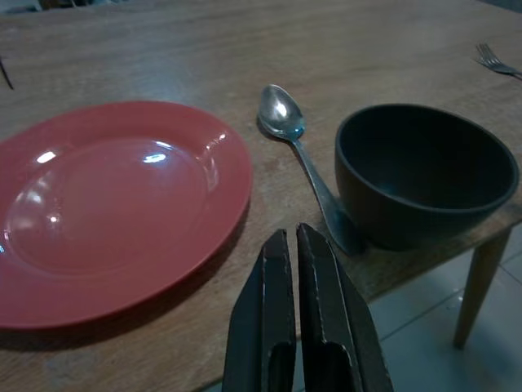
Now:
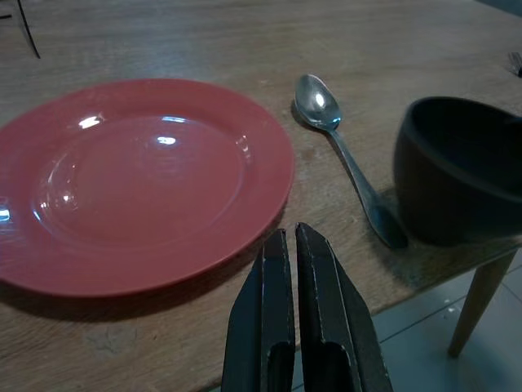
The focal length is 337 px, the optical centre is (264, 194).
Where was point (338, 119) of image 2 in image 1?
[302, 128]
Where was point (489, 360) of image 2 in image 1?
[495, 348]
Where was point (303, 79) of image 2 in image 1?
[266, 90]
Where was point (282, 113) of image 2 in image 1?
[248, 125]
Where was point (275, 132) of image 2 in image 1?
[236, 147]
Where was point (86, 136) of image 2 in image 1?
[53, 165]
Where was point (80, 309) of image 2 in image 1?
[42, 338]
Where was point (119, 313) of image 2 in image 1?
[80, 339]
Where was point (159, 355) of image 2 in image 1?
[117, 378]
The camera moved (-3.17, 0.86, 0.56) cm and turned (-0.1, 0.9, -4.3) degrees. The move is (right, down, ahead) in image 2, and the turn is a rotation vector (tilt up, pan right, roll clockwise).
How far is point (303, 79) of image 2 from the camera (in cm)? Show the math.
In image 1: (266, 90)
Lens distortion: small
Without the rotation = (266, 90) rotated by (0.1, -0.9, 4.3) degrees = (269, 90)
Disparity in x = 269 − 303 = -34 px
Pixels from centre = 269 − 264 = 5 px
Depth = (focal length × move right − pixels from centre × move ahead) / disparity = (337 × (-3.17) − 5 × 0.56) / (-34) = (-1068.29 − 2.8) / (-34) = -1071.09 / (-34) = 31.5 cm
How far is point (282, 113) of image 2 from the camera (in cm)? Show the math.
In image 1: (248, 125)
Lens distortion: small
Without the rotation = (248, 125) rotated by (0.1, -0.9, 4.3) degrees = (248, 123)
Disparity in x = 248 − 282 = -34 px
Pixels from centre = 248 − 264 = -16 px
Depth = (focal length × move right − pixels from centre × move ahead) / disparity = (337 × (-3.17) − (-16) × 0.56) / (-34) = (-1068.29 − (-8.96)) / (-34) = -1059.33 / (-34) = 31.2 cm
